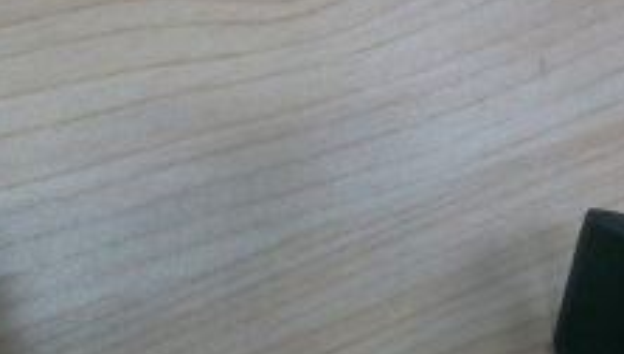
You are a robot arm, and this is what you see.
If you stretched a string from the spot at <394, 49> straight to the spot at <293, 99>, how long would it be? About 2.4 centimetres
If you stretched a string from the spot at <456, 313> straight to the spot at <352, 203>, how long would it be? About 2.5 centimetres
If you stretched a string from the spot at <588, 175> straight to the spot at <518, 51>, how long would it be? About 2.8 centimetres
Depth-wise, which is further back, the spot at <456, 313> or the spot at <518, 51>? The spot at <518, 51>
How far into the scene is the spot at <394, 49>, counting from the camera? About 12.7 centimetres
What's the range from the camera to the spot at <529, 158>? About 12.0 centimetres
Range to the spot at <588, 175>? About 12.0 centimetres
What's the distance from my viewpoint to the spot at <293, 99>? About 11.8 centimetres
